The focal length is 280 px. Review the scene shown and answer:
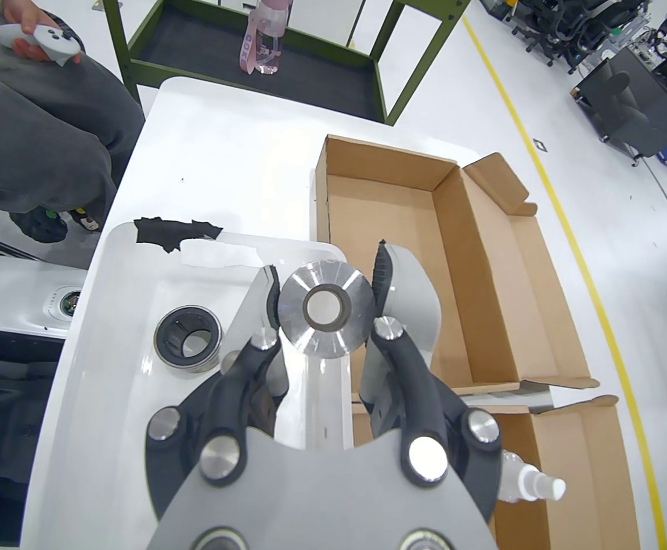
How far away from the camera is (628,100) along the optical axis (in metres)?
2.170

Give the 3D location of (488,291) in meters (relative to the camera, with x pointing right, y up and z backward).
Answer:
(0.197, -0.022, -0.348)

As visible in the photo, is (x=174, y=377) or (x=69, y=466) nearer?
(x=69, y=466)

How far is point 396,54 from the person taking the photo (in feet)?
6.004

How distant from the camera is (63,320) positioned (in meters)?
0.455

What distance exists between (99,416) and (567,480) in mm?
495

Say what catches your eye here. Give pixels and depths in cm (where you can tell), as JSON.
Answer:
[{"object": "silver metal ring", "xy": [296, 326]}, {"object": "black bearing", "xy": [188, 339], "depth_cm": 26.6}, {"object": "clear plastic tray", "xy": [122, 430]}, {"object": "open cardboard box", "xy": [456, 289], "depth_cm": 39.6}, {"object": "small white spray bottle", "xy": [530, 484], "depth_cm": 20.2}]

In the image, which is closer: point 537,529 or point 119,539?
point 119,539

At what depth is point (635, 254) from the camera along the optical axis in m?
1.849

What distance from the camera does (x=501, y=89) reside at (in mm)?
2155

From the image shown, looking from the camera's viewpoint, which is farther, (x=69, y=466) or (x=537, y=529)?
(x=537, y=529)

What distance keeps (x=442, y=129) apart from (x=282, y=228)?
164.9 centimetres

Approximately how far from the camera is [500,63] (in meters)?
2.395

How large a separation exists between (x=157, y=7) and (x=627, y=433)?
8.006ft

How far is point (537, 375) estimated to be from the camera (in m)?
0.347

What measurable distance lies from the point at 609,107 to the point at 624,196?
94.3cm

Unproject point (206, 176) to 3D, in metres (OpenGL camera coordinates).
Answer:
(-0.172, 0.133, -0.369)

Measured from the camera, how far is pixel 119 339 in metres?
0.257
